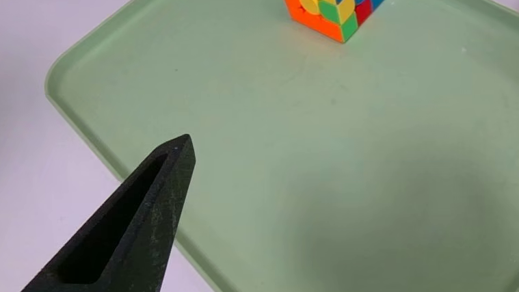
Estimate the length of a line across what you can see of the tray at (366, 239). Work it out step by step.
Real span ≈ 27.3 cm
Edge pixels: (199, 270), (497, 5)
Span in the image = √((497 − 199)² + (270 − 5)²) = 399 px
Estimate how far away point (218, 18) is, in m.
0.37
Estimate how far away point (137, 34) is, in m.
0.38
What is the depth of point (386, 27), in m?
0.33
